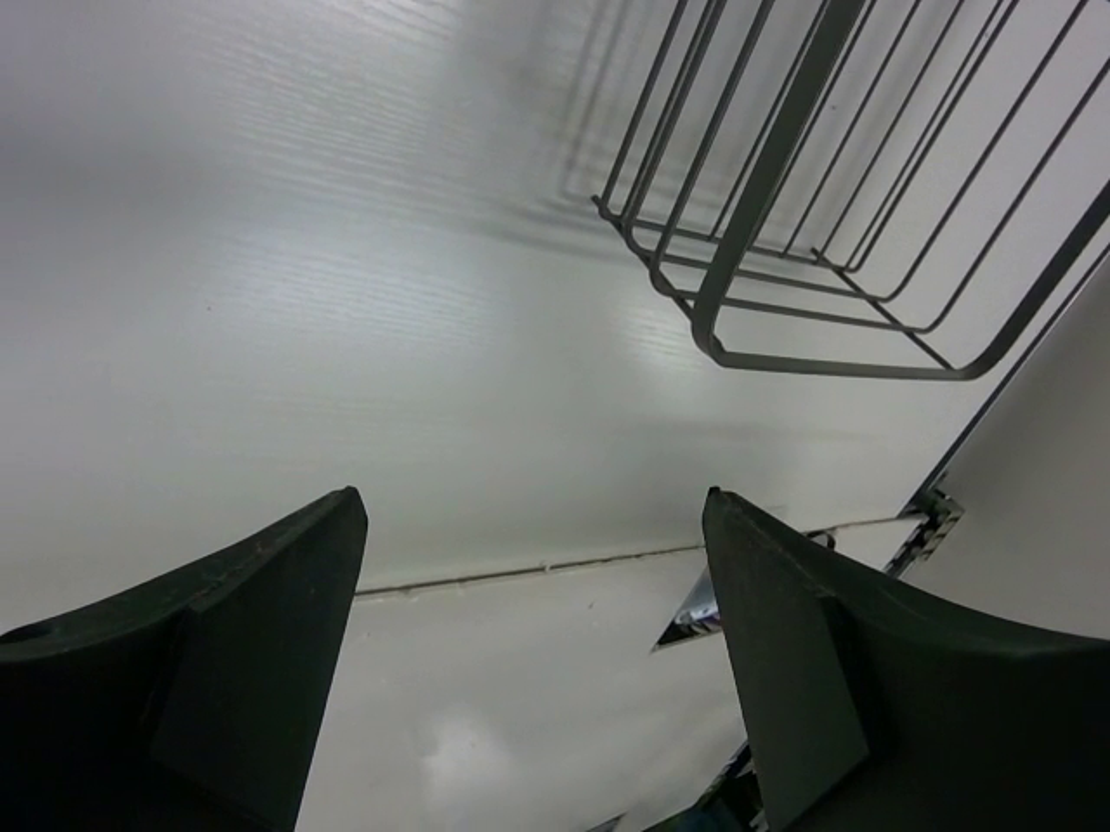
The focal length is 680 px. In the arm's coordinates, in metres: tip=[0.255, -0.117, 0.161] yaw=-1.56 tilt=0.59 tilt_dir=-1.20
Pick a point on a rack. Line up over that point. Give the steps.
Rack: pixel (829, 207)
Spot straight below the gripper: (319, 245)
Offset right in the image ≈ 0.284 m
Offset up in the image ≈ -0.042 m (measured parallel to the ground, though from here the point appears above the landing spot)
Image right, in the arm's axes = (cos(yaw), sin(yaw)) = (cos(-1.56), sin(-1.56)) = (0.011, -1.000)
Image up, in the arm's axes = (-sin(yaw), cos(yaw)) = (1.000, 0.011)
Move = offset right * image right + offset up * image up = 0.284 * (0.011, -1.000) + (-0.042) * (1.000, 0.011) = (-0.039, -0.284) m
New position = tip + move = (0.255, -0.117) + (-0.039, -0.284) = (0.216, -0.401) m
Length of the move = sqrt((-0.039)^2 + (-0.284)^2) = 0.287 m
Lined up before the move (within 0.02 m)? 0.287 >= 0.02, so no
